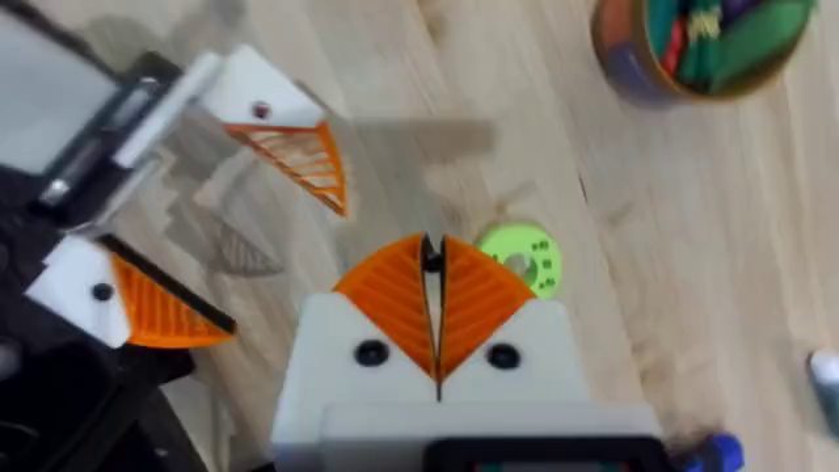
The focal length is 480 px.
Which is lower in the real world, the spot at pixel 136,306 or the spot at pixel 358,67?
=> spot at pixel 358,67
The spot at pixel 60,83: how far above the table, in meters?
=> 0.213
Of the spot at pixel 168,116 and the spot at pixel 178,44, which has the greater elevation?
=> spot at pixel 168,116
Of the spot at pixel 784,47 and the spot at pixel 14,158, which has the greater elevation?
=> spot at pixel 14,158
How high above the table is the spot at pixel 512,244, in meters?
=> 0.022
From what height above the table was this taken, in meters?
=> 0.443
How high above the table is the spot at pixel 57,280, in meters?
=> 0.185
